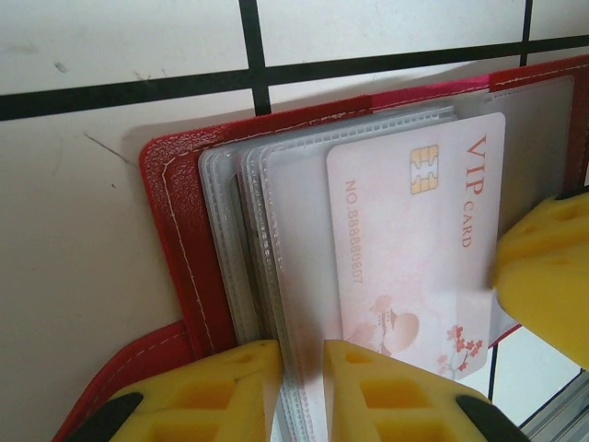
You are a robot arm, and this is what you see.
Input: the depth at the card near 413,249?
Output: 96 mm
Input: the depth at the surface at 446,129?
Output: 90 mm
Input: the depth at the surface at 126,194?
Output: 72 mm
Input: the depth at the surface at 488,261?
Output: 110 mm
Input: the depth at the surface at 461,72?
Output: 110 mm
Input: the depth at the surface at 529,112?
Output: 120 mm
